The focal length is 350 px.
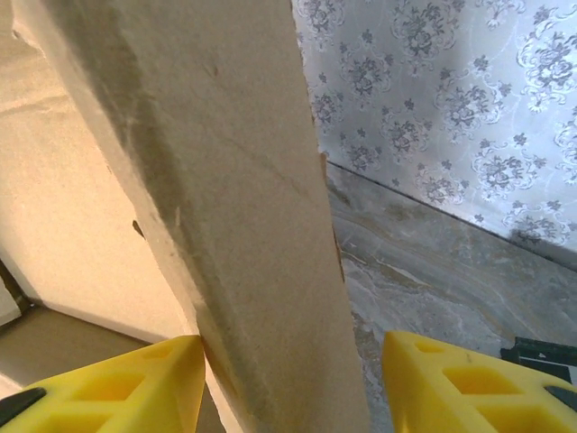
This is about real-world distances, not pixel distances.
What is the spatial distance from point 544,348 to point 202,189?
38.6 centimetres

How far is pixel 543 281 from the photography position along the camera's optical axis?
0.402 meters

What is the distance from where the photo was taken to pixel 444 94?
0.358m

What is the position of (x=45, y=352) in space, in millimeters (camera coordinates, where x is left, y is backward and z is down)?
(154, -220, 85)

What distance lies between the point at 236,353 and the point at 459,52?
349 millimetres

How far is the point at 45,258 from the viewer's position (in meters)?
0.212

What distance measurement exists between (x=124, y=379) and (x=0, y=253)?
9.62 inches

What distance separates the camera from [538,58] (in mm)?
286

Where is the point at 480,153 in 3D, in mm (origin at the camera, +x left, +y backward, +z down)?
(-208, -381, -69)

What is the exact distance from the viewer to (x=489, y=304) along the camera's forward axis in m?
0.394

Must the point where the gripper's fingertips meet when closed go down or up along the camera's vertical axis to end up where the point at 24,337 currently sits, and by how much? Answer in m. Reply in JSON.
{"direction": "down", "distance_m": 0.048}

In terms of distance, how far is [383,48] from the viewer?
14.32 inches

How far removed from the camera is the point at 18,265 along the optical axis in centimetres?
24.1

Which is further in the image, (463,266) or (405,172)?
(405,172)

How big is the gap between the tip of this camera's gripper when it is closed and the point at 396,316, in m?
0.338

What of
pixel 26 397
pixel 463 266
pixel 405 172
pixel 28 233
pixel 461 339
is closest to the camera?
pixel 26 397

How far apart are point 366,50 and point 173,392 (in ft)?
1.279

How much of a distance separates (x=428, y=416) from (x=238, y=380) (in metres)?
0.038

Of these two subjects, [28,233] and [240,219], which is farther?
[28,233]

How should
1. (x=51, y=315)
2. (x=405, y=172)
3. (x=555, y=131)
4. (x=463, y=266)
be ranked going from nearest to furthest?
1. (x=51, y=315)
2. (x=555, y=131)
3. (x=463, y=266)
4. (x=405, y=172)

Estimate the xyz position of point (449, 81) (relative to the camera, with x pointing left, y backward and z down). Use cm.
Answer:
(-15.8, -34.5, -13.4)

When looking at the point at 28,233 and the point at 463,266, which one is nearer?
the point at 28,233

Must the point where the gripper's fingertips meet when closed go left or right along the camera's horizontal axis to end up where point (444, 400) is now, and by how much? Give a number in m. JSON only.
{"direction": "right", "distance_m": 0.025}

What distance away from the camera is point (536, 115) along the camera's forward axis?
12.51 inches

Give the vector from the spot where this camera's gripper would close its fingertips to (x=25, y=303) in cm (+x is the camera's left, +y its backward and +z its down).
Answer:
(20.1, -17.0, 3.0)

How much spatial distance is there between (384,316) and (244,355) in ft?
1.178

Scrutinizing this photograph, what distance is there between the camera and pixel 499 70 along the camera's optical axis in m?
0.310
